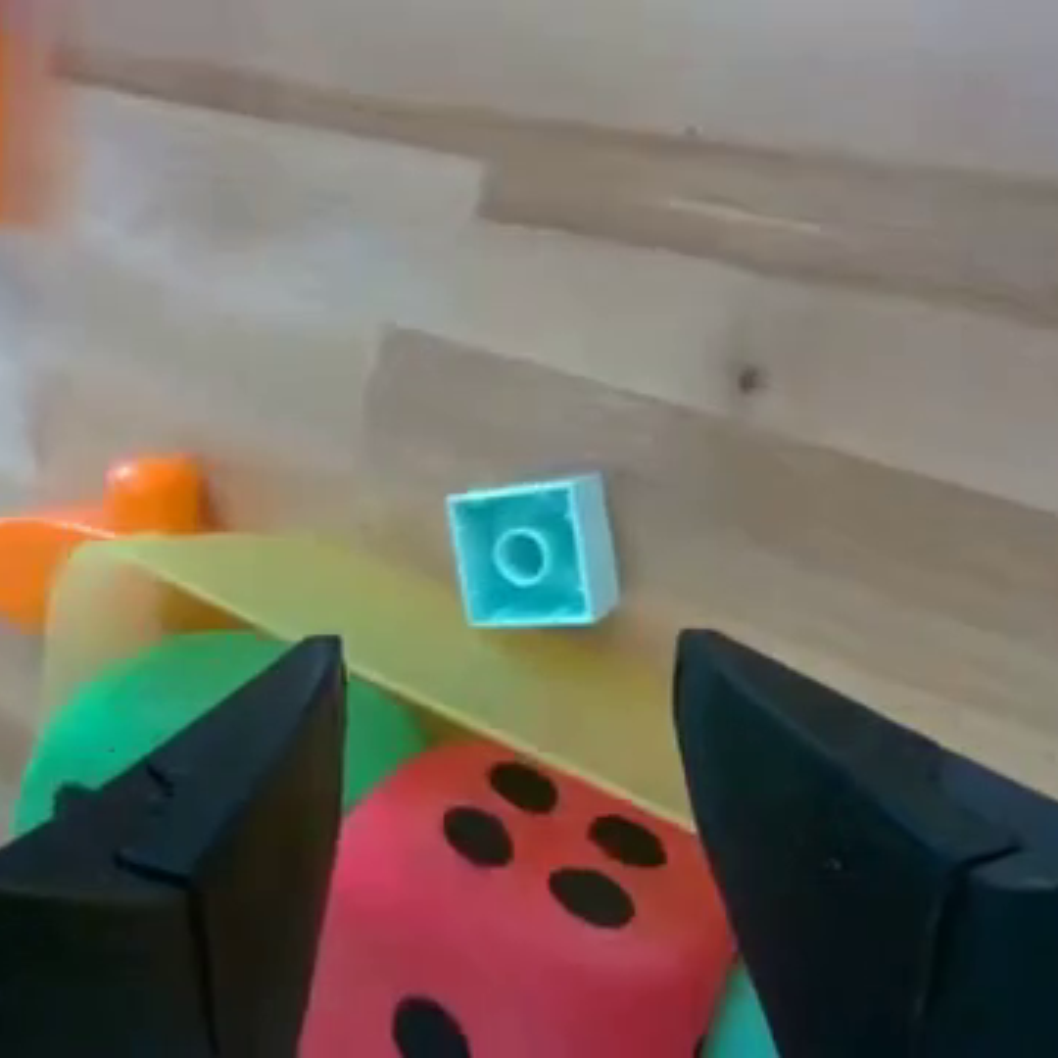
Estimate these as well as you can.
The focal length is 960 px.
The real-world width of the small teal block at pixel column 533, row 533 is close to 3.5 centimeters.
The depth of the small teal block at pixel column 533, row 533 is 21.7 centimeters.
